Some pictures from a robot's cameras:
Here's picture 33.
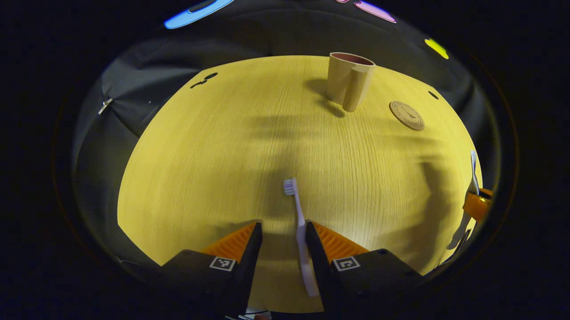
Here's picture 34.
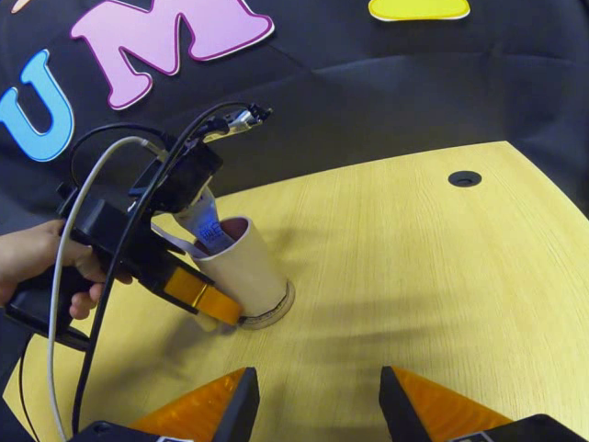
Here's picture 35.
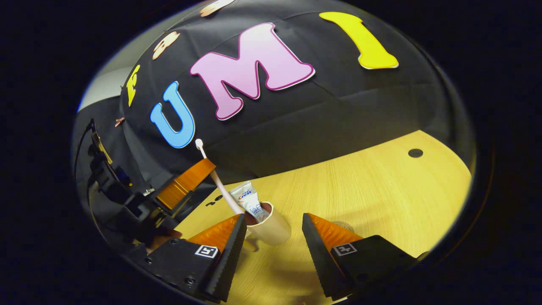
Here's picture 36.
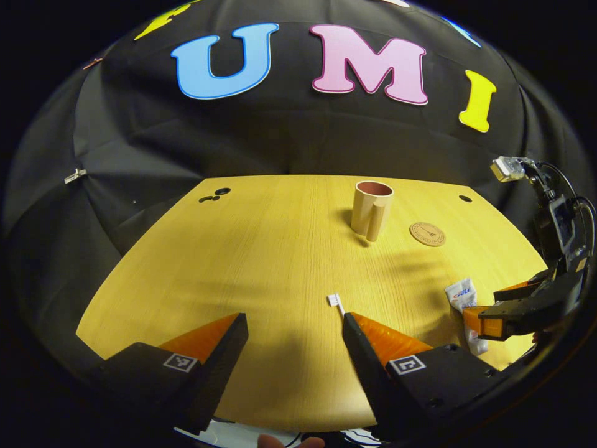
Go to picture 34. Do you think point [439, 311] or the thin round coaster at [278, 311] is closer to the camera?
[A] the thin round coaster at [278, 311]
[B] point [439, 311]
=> [B]
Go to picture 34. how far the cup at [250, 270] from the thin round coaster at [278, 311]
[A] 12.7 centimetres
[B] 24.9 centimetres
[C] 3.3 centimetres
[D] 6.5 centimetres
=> [D]
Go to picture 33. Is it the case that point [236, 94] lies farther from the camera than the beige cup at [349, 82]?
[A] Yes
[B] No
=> [A]
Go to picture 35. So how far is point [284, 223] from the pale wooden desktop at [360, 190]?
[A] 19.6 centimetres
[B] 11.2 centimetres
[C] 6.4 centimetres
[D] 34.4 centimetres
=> [A]
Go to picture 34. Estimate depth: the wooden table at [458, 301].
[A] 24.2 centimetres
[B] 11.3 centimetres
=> [A]
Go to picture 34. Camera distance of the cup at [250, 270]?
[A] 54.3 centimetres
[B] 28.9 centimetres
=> [B]
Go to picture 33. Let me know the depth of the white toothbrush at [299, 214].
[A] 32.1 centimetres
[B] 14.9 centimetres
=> [B]
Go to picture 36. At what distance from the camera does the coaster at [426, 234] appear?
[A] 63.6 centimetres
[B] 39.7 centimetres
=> [B]
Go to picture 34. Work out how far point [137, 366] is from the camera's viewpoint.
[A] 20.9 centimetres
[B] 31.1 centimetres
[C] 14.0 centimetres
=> [B]
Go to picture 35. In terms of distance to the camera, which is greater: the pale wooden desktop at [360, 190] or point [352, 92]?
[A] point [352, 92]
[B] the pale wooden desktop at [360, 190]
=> [A]
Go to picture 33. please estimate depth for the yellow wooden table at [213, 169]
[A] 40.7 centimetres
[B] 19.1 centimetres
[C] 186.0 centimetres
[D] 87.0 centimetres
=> [B]
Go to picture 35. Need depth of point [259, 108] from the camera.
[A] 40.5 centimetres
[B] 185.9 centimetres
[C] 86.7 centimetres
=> [A]
